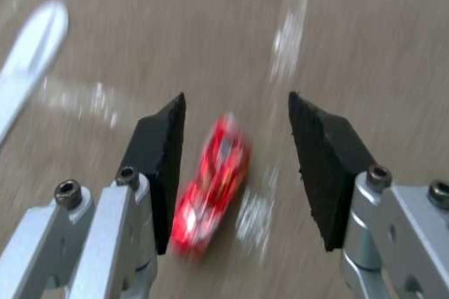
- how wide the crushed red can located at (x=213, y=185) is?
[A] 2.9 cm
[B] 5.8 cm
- [B] 5.8 cm
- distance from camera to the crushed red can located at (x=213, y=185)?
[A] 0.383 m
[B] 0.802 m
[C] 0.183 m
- [A] 0.383 m
